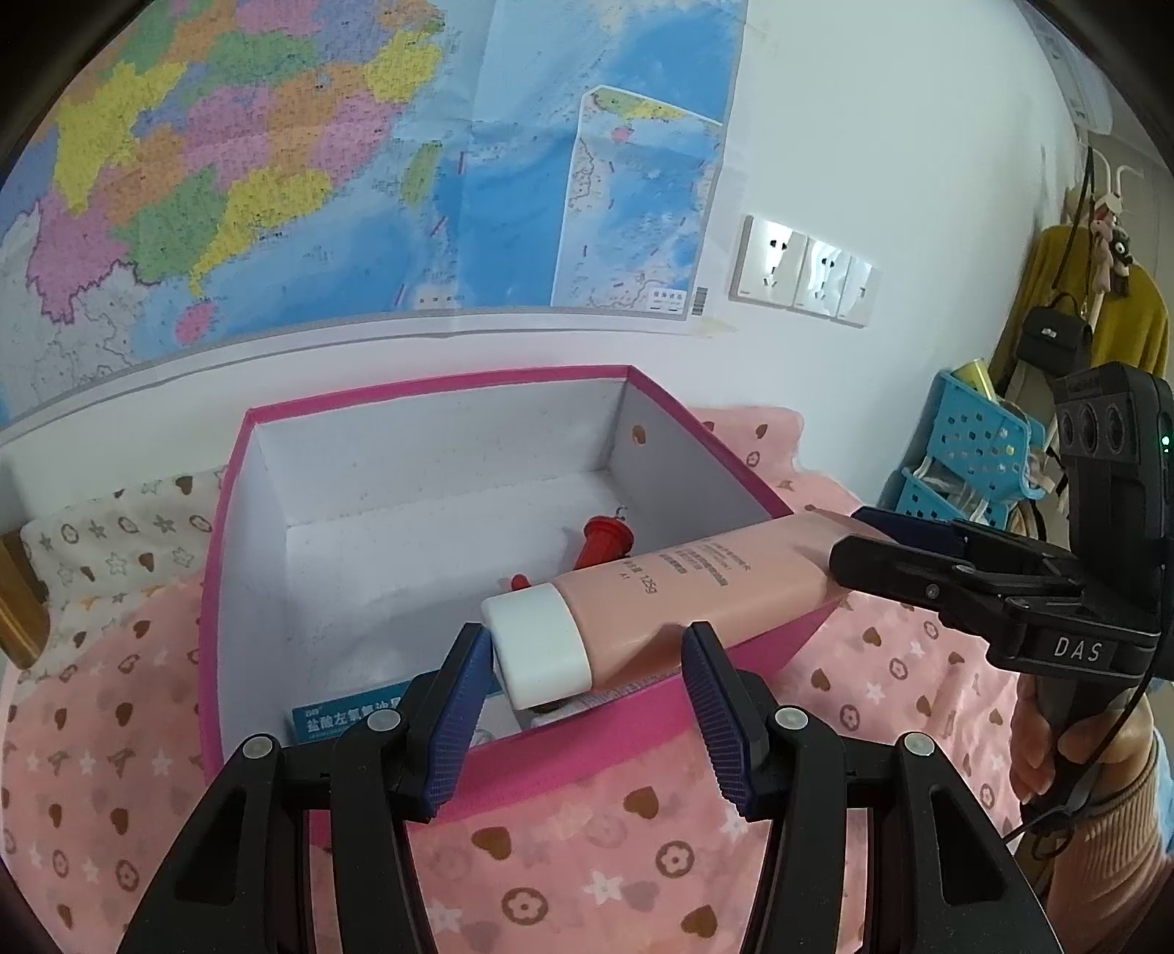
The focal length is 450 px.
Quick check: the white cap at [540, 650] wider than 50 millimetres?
no

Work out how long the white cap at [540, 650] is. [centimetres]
Looks like 3.2 centimetres.

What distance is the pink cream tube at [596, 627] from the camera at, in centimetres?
Maybe 12.1 centimetres.

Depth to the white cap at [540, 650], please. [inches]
4.5 inches.

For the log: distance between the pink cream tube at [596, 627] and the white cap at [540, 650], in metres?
Roughly 0.017 metres in a straight line.

